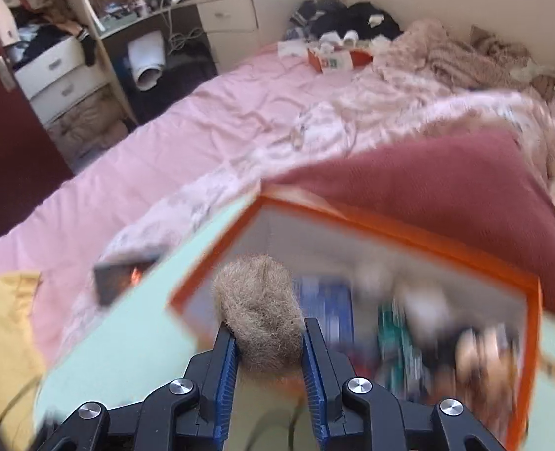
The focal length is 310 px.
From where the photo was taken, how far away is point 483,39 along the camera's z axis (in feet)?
2.46

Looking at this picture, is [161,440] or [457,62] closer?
[161,440]

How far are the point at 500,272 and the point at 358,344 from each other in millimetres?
120

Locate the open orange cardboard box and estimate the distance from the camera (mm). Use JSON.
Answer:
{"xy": [391, 230], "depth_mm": 215}

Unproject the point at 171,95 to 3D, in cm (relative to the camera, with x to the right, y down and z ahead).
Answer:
(-55.7, -70.6, 145.6)

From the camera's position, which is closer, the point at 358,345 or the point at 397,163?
the point at 358,345

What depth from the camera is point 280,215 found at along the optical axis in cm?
25.6

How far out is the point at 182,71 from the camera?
4.688ft

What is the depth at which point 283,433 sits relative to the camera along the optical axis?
0.577 ft

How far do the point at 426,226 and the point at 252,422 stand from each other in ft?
0.74

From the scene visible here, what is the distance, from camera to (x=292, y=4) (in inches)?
44.12

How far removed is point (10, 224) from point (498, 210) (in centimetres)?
177.0

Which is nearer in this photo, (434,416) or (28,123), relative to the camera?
(434,416)

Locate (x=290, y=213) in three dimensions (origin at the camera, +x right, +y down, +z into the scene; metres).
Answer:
(0.011, -0.010, 0.249)

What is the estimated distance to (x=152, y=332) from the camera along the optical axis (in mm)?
241

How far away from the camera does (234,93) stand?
2.988 ft

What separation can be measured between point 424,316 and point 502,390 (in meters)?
0.08

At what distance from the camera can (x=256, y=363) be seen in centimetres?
11.2
